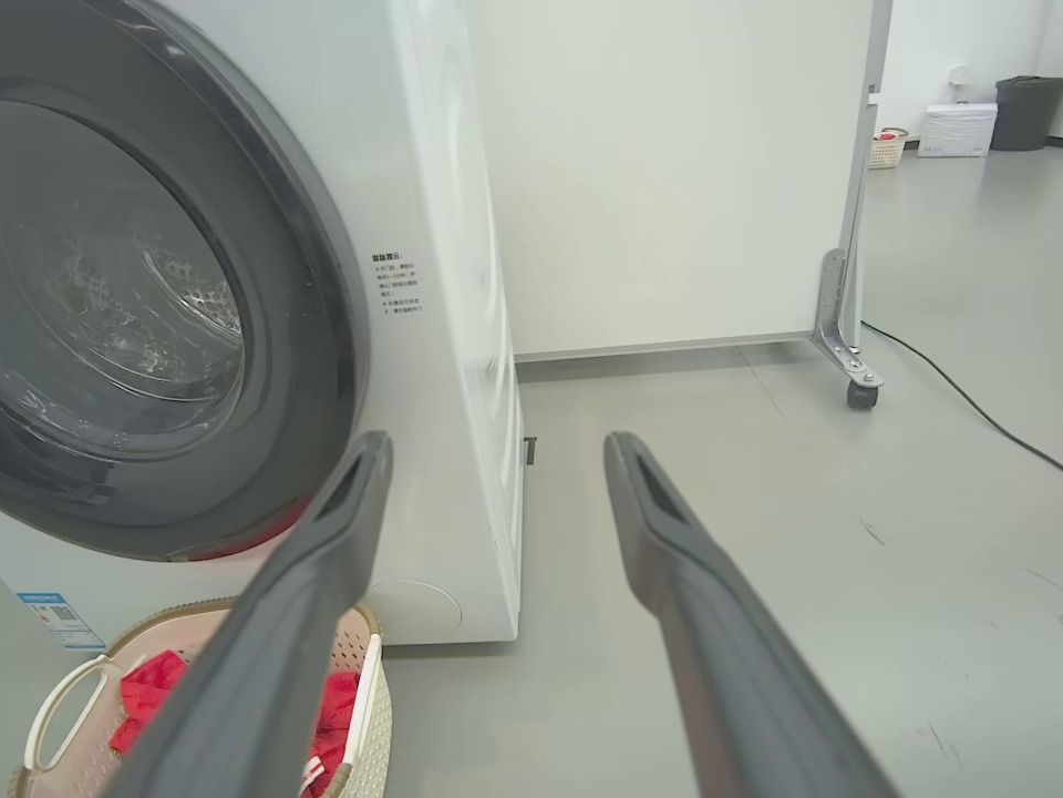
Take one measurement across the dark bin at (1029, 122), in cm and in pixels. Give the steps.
Actual span ≈ 27.9 cm
Edges: (1027, 150), (1034, 75)
Span in the image = √((1034 - 1027)² + (150 - 75)²) = 75 px
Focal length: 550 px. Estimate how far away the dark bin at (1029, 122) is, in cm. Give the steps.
Depth = focal length · actual span / span in the image = 550 · 27.9 / 75 = 204.6 cm
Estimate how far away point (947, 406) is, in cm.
87.7
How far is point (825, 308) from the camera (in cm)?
95.5
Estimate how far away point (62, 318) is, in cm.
46.8
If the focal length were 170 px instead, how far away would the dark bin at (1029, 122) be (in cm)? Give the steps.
Depth = focal length · actual span / span in the image = 170 · 27.9 / 75 = 63.2 cm
